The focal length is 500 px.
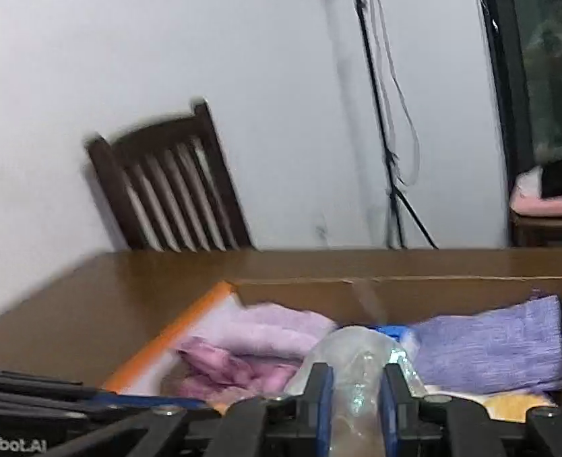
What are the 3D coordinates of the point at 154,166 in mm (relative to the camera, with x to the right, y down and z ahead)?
(-285, -138, 1097)

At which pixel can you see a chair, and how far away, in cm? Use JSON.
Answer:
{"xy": [170, 188], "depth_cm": 113.6}

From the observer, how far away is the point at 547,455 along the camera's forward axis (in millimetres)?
67

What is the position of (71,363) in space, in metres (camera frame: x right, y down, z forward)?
(-0.260, 0.158, 0.561)

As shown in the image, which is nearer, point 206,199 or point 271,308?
point 271,308

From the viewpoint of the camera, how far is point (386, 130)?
177.3 cm

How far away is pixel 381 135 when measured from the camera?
1708 mm

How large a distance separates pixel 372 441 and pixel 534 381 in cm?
23.3

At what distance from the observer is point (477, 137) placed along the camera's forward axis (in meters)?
1.70

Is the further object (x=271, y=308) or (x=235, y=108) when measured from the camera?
(x=235, y=108)

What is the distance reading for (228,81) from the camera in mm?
1380

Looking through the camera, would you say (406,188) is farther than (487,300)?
Yes

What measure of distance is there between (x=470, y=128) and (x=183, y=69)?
3.407 ft

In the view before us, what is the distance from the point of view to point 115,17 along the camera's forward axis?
1.04 m

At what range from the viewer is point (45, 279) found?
2.997ft

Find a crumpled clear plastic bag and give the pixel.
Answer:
(354,377)

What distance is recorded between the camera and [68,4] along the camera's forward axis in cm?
92.8

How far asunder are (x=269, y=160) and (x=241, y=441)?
4.852 feet

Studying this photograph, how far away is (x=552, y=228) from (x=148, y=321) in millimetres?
1206
